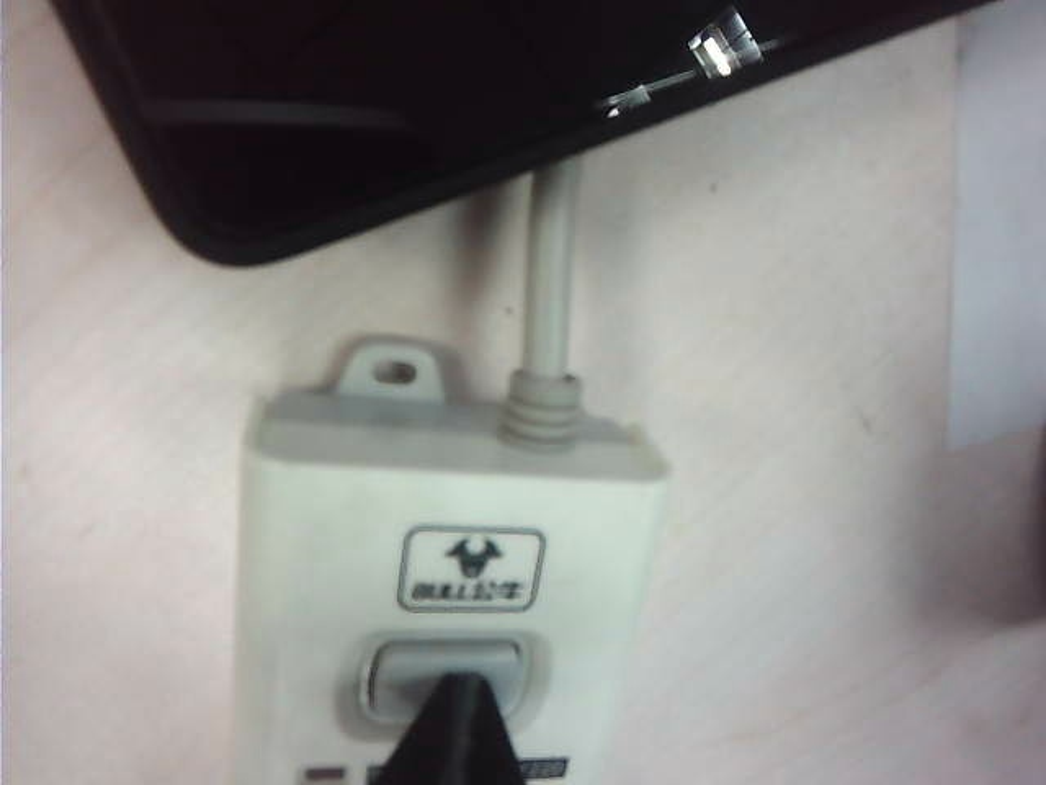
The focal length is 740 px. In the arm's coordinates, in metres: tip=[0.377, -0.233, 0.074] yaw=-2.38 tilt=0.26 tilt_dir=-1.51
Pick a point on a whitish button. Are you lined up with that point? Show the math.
Whitish button: pixel (406, 674)
Where the gripper would land: (460, 655)
Gap right in the picture ≈ -0.008 m
Gap up in the picture ≈ -0.002 m
Picture right, in the arm's axes = (cos(yaw), sin(yaw)) = (cos(-2.38), sin(-2.38)) = (-0.724, -0.690)
Picture up, in the arm's axes = (-sin(yaw), cos(yaw)) = (0.690, -0.724)
Move = gap right * picture right + gap up * picture up = -0.008 * (-0.724, -0.690) + (-0.002) * (0.690, -0.724) = (0.004, 0.007) m
Goal = tip + move = (0.377, -0.233) + (0.004, 0.007) = (0.381, -0.226) m
Distance to move = sqrt(0.004^2 + 0.007^2) = 0.008 m
Lined up (within 0.02 m)? 0.008 < 0.02, so yes
